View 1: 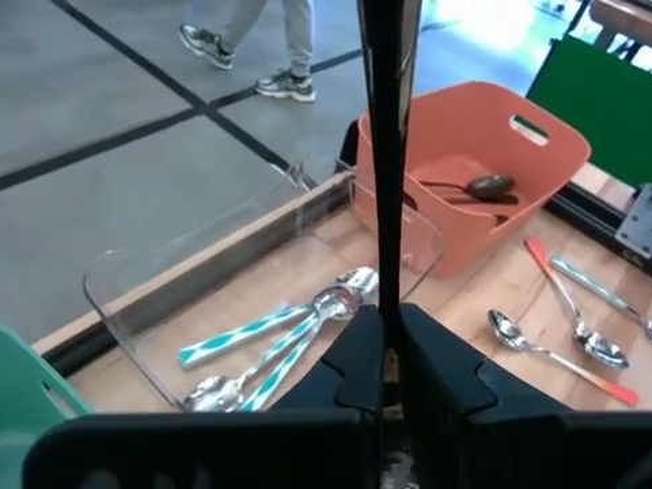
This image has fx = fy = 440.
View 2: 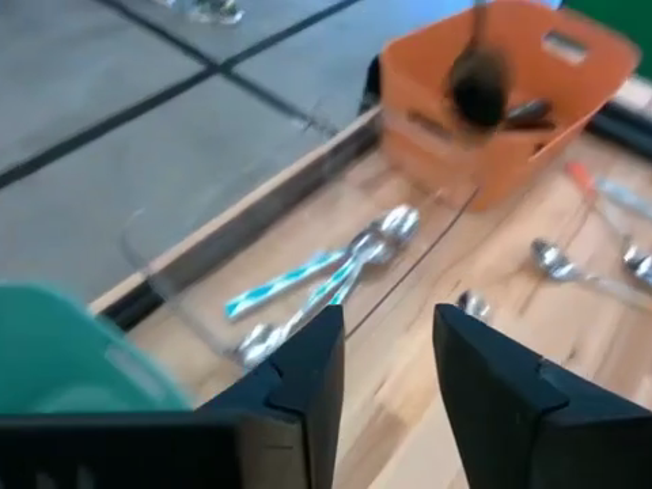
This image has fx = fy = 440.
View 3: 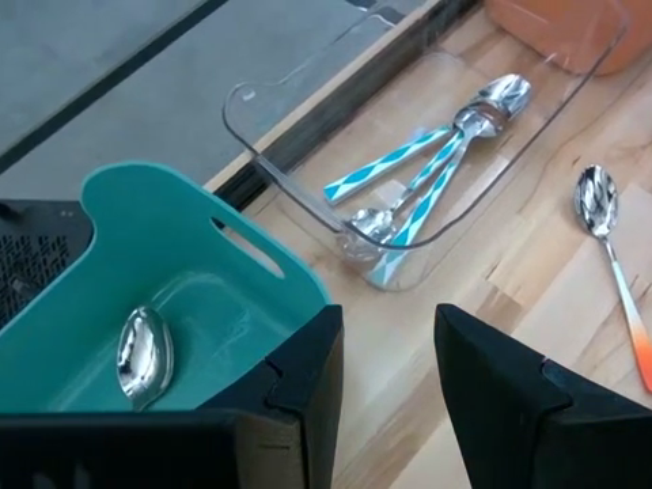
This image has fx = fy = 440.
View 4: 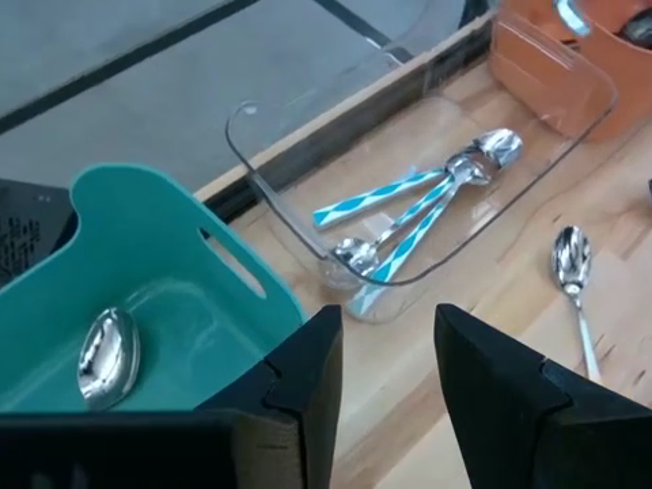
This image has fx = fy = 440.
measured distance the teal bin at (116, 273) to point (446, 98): 14 inches
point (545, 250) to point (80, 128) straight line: 62 inches
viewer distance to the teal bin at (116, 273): 12 inches
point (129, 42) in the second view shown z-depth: 84 inches
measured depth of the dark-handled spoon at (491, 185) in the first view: 23 inches
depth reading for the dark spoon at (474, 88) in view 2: 15 inches
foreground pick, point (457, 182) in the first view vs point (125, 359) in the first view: Point (125, 359) in the first view
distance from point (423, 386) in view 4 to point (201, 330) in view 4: 7 inches
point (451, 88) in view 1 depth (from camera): 22 inches
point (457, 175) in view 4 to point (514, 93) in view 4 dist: 5 inches
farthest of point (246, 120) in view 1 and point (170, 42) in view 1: Point (170, 42) in view 1
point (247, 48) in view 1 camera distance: 101 inches
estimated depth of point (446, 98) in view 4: 17 inches
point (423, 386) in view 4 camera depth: 12 inches
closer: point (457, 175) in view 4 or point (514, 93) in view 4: Point (457, 175) in view 4
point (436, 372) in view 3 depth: 12 inches
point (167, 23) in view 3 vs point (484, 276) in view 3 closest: Point (484, 276) in view 3
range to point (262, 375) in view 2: 3 inches
